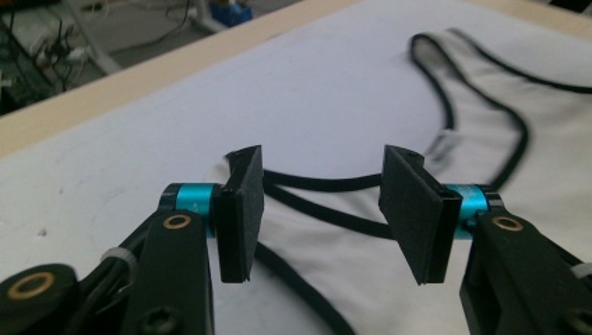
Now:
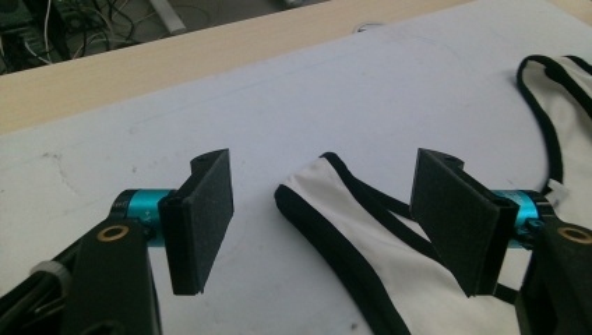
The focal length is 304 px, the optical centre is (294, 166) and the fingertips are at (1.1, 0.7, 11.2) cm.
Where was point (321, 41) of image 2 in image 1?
[239, 52]
